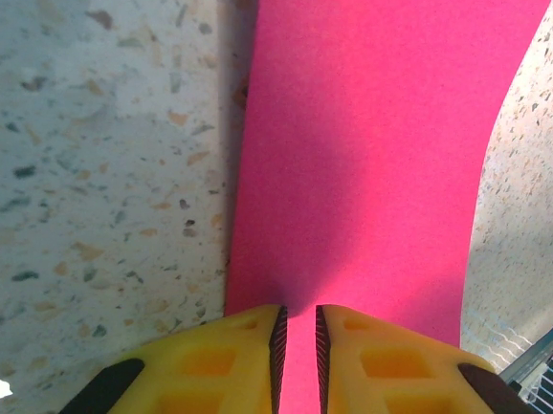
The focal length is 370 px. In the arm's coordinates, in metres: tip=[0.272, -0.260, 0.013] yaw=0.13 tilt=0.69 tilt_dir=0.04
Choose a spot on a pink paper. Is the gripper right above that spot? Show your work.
Pink paper: pixel (388, 55)
Where the gripper would land: (295, 316)
Offset right in the picture ≈ 0.025 m
Offset up in the picture ≈ 0.060 m
Picture right, in the arm's axes = (cos(yaw), sin(yaw)) = (cos(0.13), sin(0.13)) = (0.992, 0.130)
Picture up, in the arm's axes = (-sin(yaw), cos(yaw)) = (-0.130, 0.992)
Move = offset right × picture right + offset up × picture up = 0.025 × (0.992, 0.130) + 0.060 × (-0.130, 0.992) = (0.017, 0.063) m
Goal = tip + move = (0.272, -0.260) + (0.017, 0.063) = (0.289, -0.197) m
Distance to move = √(0.017² + 0.063²) = 0.065 m
Lined up (within 0.02 m)? 0.065 ≥ 0.02, so no
